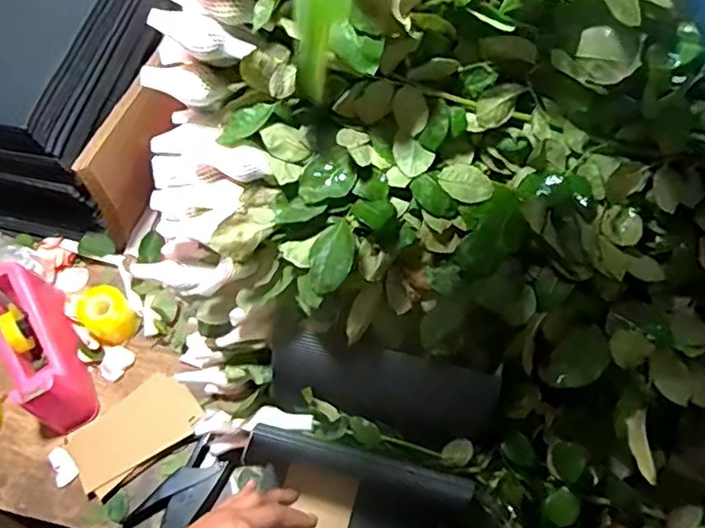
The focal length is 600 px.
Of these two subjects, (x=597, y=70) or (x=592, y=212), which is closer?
(x=597, y=70)

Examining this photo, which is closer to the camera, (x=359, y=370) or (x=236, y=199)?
(x=236, y=199)

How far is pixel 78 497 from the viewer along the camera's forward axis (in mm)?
715

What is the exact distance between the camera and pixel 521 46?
45.6 centimetres

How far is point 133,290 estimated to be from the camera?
31.78 inches

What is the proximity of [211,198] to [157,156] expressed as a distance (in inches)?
2.70

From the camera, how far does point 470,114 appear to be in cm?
48.5

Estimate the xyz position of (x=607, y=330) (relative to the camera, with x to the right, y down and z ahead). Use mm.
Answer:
(212, 55, 498)

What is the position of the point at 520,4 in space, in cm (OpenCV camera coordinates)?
(12.0, -18.6, 42.9)

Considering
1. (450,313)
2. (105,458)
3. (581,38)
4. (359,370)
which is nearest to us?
(581,38)

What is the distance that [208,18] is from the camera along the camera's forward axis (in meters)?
0.450

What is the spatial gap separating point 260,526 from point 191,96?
1.337ft

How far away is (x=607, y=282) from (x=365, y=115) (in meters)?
0.243

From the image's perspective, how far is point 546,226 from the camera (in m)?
0.480

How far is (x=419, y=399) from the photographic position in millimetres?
578

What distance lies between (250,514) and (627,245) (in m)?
0.433

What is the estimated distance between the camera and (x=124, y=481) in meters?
0.718

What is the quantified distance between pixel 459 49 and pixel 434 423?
0.345 meters

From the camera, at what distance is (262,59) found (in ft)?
1.484

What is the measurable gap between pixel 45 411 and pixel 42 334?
98 millimetres

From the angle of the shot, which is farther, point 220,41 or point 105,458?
point 105,458

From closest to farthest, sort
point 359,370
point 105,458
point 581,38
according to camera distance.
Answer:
point 581,38 < point 359,370 < point 105,458

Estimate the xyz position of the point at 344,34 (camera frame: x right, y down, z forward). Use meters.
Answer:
(-0.006, -0.163, 0.423)
